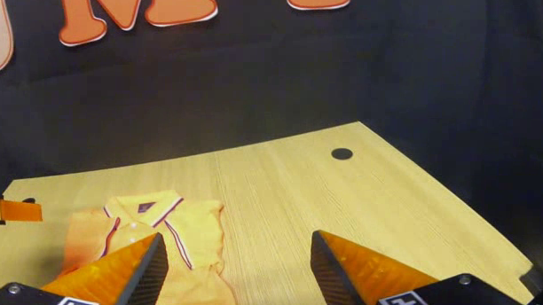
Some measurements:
Camera-to-spot at pixel (172, 282) range? In centimetres, please. No need to be exact. Spell it out. thirty-six centimetres
ok so the spot at pixel (294, 178) and the spot at pixel (238, 251), which one is further away from the camera in this shot the spot at pixel (294, 178)
Nearer to camera: the tabletop at (372, 209), or the spot at pixel (212, 134)? the tabletop at (372, 209)
What's the straight distance from the spot at pixel (466, 110) over to the tabletop at (372, 209)? In centimetres, please. No need to be exact. Spell it out. sixty-one centimetres
Depth reading at the spot at pixel (377, 75)? In centimetres, please. No need to be exact. Spell it out. seventy-two centimetres
